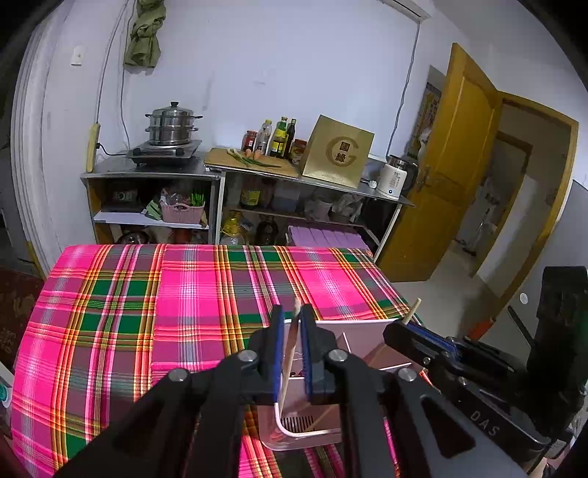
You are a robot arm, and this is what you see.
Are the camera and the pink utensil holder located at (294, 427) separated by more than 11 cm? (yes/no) Yes.
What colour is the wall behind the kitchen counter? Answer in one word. White
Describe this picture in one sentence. A robot gripper reaches over a table with a checked cloth towards a light-coloured holder with wooden sticks in it, with a kitchen counter and an open door behind.
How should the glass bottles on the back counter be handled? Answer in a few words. Grip gently and keep upright.
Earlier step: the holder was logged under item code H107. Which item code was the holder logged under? Item code H107
